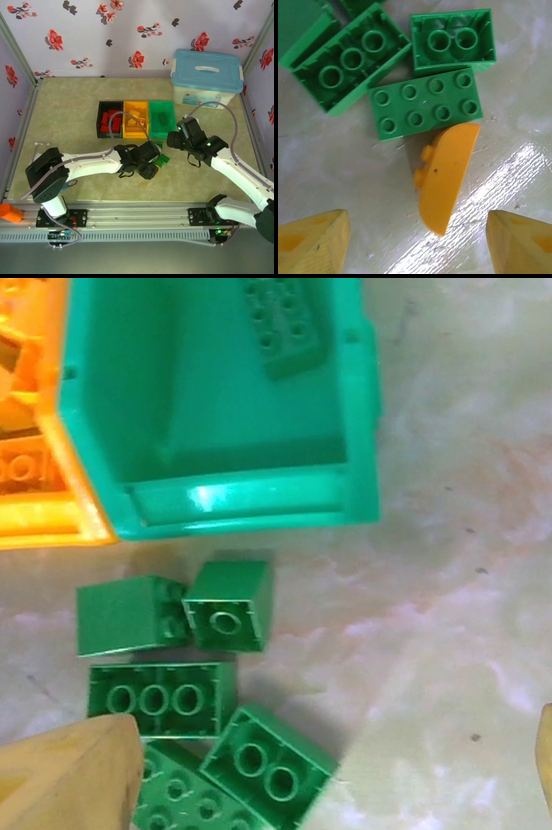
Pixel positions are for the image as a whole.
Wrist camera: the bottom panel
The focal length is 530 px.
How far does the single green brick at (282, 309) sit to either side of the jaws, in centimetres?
2.5 cm to the left
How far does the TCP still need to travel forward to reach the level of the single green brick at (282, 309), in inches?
Approximately 8.4 in
